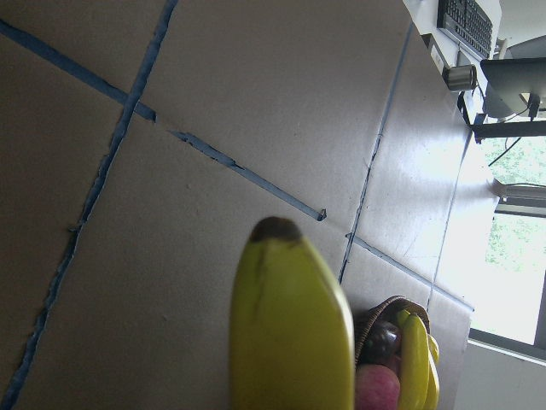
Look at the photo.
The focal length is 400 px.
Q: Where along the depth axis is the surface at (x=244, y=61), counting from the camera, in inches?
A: That's 16.2 in.
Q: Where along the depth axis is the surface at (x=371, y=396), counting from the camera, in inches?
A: That's 22.2 in.
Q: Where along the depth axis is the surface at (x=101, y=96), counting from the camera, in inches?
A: That's 12.1 in.
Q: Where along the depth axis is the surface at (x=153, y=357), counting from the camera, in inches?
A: That's 14.4 in.
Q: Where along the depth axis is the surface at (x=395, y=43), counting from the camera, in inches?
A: That's 25.6 in.
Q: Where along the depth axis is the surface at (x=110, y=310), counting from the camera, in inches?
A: That's 13.0 in.
